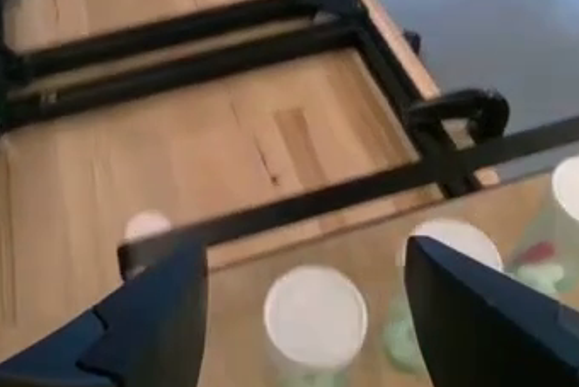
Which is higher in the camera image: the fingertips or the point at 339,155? In the camera image, the point at 339,155 appears higher than the fingertips.
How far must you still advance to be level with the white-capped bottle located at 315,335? It's 1.8 centimeters.
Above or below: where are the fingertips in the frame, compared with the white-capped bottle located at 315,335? The fingertips appear above the white-capped bottle located at 315,335 in the frame.
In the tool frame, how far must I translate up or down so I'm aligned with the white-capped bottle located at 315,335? Move 3.2 centimeters down.
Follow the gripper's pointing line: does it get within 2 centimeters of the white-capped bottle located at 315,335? no
